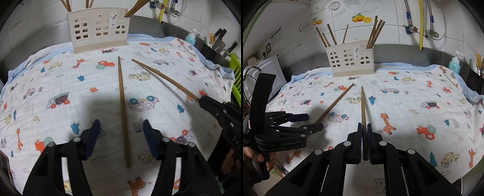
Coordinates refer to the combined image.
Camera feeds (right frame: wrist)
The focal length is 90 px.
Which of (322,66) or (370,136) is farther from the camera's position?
(322,66)

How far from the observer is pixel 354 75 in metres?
0.379

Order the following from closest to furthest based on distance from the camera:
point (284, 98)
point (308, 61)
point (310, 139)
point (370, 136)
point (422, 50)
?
point (370, 136) < point (310, 139) < point (284, 98) < point (422, 50) < point (308, 61)

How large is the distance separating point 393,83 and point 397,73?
0.313 feet

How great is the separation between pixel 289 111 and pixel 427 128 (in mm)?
397

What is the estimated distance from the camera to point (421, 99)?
0.216 m

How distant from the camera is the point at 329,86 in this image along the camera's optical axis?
33.3 centimetres

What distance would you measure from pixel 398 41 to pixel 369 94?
363 millimetres

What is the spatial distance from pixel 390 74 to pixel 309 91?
0.340 metres

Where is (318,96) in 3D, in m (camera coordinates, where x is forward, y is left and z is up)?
(0.292, 0.155, 0.022)

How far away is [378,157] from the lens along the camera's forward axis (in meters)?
0.066

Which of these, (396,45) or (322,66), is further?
(322,66)

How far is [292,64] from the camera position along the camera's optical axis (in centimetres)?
47.8

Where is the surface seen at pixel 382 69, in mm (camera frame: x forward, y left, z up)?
(403, -86, 153)

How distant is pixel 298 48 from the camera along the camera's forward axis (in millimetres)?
411

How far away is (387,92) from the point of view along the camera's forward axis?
258 mm

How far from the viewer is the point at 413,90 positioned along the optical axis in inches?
10.02
